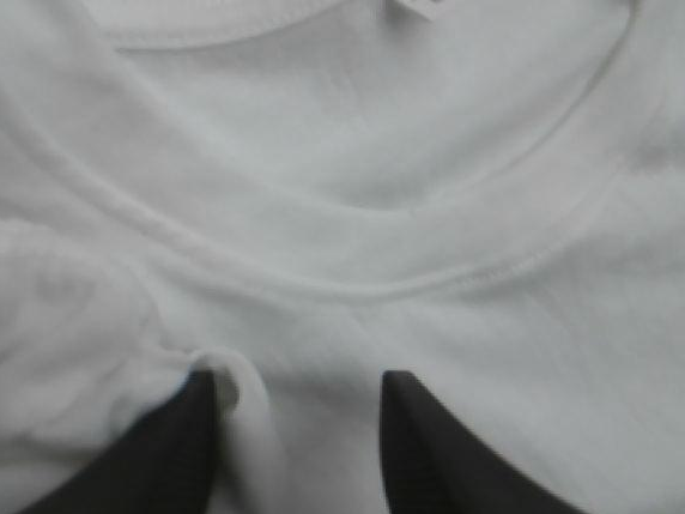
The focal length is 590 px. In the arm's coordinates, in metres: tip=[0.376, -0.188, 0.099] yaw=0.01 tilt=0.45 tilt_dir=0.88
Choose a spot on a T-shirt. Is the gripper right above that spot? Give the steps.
T-shirt: at (299, 198)
Spot straight below the gripper: (289, 400)
Offset right in the picture ≈ 0.006 m
Offset up in the picture ≈ 0.045 m
Picture right, in the arm's axes = (cos(yaw), sin(yaw)) = (cos(0.01), sin(0.01)) = (1.000, 0.010)
Picture up, in the arm's axes = (-sin(yaw), cos(yaw)) = (-0.010, 1.000)
Move = offset right * picture right + offset up * picture up = 0.006 * (1.000, 0.010) + 0.045 * (-0.010, 1.000) = (0.006, 0.045) m
Goal = tip + move = (0.376, -0.188) + (0.006, 0.045) = (0.382, -0.143) m
Distance to move = sqrt(0.006^2 + 0.045^2) = 0.045 m
Lined up (within 0.02 m)? 0.045 >= 0.02, so no
